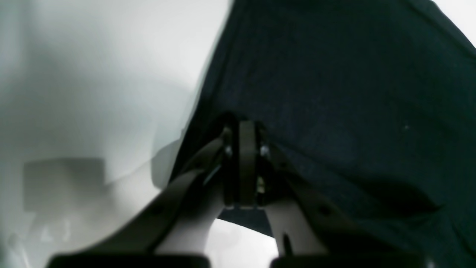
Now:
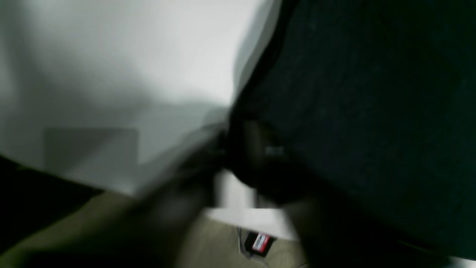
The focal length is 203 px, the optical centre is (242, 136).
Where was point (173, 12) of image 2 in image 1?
out of view
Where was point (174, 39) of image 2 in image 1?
out of view
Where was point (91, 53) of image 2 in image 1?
out of view
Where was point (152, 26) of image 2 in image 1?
out of view
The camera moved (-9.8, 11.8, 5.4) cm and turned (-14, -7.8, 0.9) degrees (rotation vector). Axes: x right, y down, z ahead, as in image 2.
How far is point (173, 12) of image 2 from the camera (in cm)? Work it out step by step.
In image 1: out of view, so can't triangulate
Estimated depth: about 10.8 cm
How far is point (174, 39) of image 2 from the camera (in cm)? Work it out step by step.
In image 1: out of view, so can't triangulate
Estimated depth: about 11.0 cm
